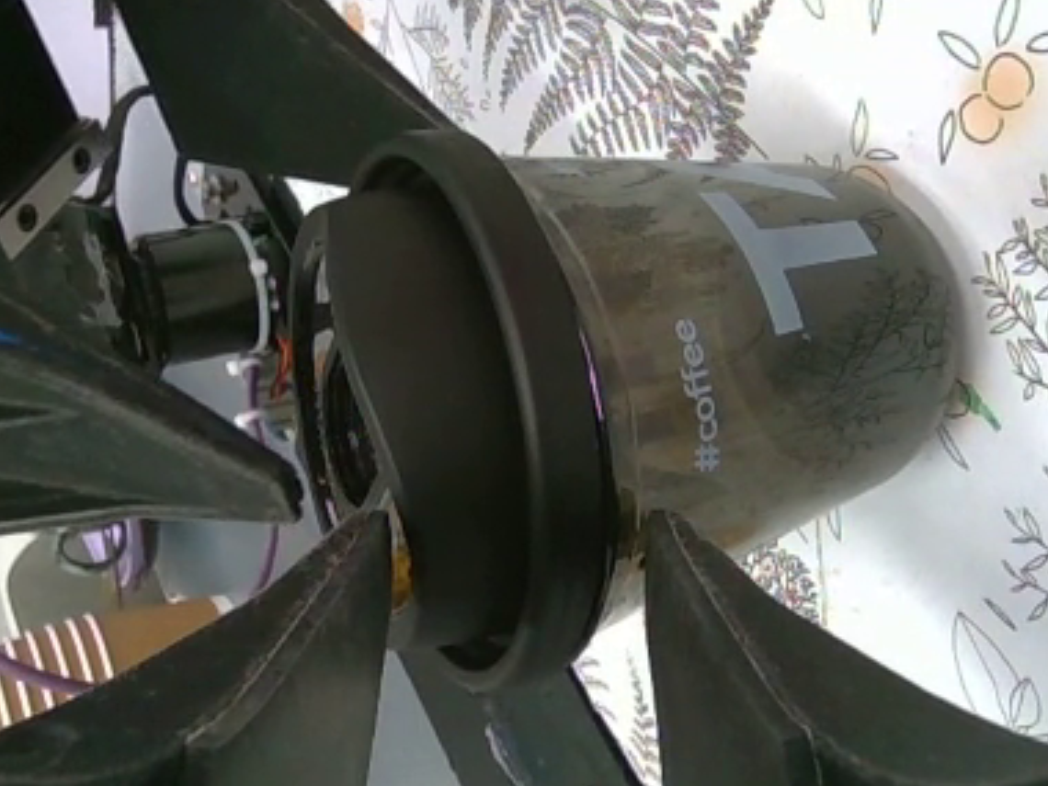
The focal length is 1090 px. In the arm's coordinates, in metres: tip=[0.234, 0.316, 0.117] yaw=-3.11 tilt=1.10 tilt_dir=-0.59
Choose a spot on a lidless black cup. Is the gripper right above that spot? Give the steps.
Lidless black cup: pixel (588, 343)
Going straight down, the gripper lands at: (514, 534)
Gap right in the image ≈ 0.006 m
Gap up in the image ≈ 0.028 m
Image right, in the arm's axes = (cos(yaw), sin(yaw)) = (cos(-3.11), sin(-3.11)) = (-1.000, -0.032)
Image up, in the arm's axes = (-sin(yaw), cos(yaw)) = (0.032, -1.000)
Move = gap right × image right + gap up × image up = 0.006 × (-1.000, -0.032) + 0.028 × (0.032, -1.000) = (-0.005, -0.028) m
Goal = tip + move = (0.234, 0.316) + (-0.005, -0.028) = (0.229, 0.288) m
Length of the move = √((-0.005)² + (-0.028)²) = 0.028 m
Lined up (within 0.02 m)? 0.028 ≥ 0.02, so no
